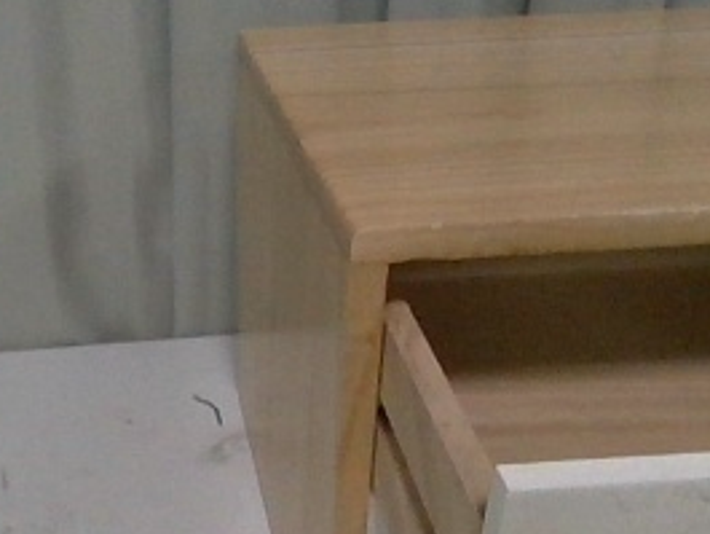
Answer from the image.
Relative to the camera, the surface at <30, 213> sits at a depth of 60.6 centimetres.
From the camera's viewpoint, the closer of the surface at <250, 476> and the surface at <403, 229> is the surface at <403, 229>.
The z-distance from the camera to the surface at <172, 438> is 57.2 centimetres.
Of the surface at <186, 457> and the surface at <381, 124>, the camera is closer to the surface at <381, 124>.
